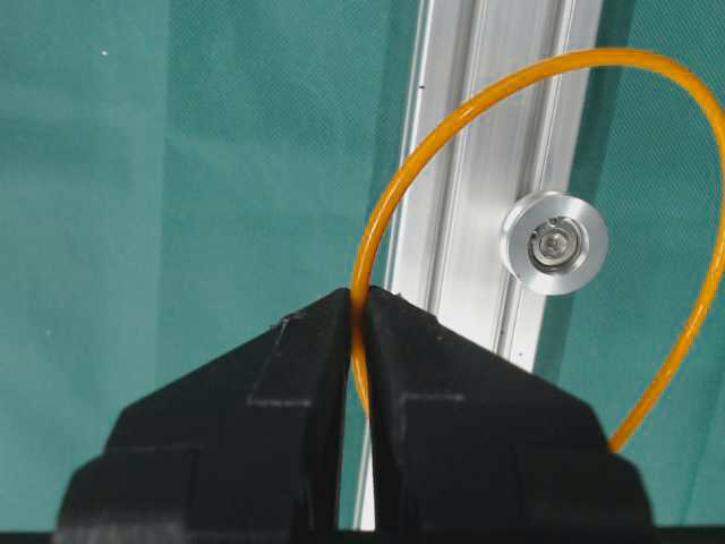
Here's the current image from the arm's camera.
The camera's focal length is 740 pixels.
Question: From the camera's point of view, how much farther is point (206, 321) than point (433, 365)? Roughly is fine. Reply in plain English.
Answer: Compared with point (433, 365), point (206, 321) is farther from the lens by 20 cm.

Question: Estimate how far from the lens point (30, 235) is. Roughly is fine. Reply in plain English.
Answer: The depth at point (30, 235) is 29 cm.

Question: Based on this photo, what's the distance between point (310, 287) and point (30, 235)? Roughly is fine. Reply in plain English.
Answer: The Euclidean distance from point (310, 287) to point (30, 235) measures 11 cm.

Question: Let me know the depth of point (310, 287). Roughly is fine. Reply in plain English.
Answer: Point (310, 287) appears at a camera distance of 30 cm.

